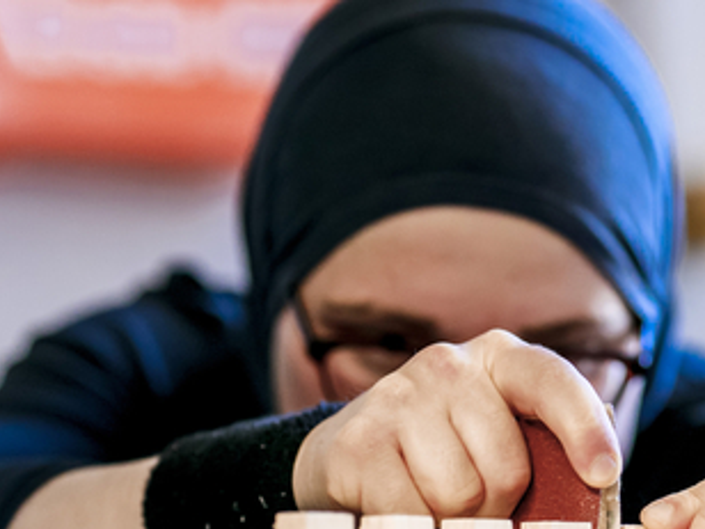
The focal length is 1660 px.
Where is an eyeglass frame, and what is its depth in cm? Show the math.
Pixel: (328, 346)
Opposite edges: (300, 333), (648, 369)
Apparent size = √((648 - 300)² + (369 - 333)²) = 350 px
True size ≈ 15.6 cm
Distance = focal length · true size / apparent size = 1660 · 15.6 / 350 = 74.0 cm
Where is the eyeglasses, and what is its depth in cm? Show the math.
Pixel: (397, 349)
Opposite edges: (310, 353), (644, 372)
Apparent size = √((644 - 310)² + (372 - 353)²) = 335 px
True size ≈ 14.4 cm
Distance = focal length · true size / apparent size = 1660 · 14.4 / 335 = 71.4 cm
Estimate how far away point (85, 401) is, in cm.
98.3
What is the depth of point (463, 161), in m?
0.779
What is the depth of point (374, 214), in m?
0.768
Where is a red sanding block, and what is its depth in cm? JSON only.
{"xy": [568, 498], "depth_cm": 52.6}
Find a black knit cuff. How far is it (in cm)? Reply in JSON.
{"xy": [225, 491], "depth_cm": 54.1}
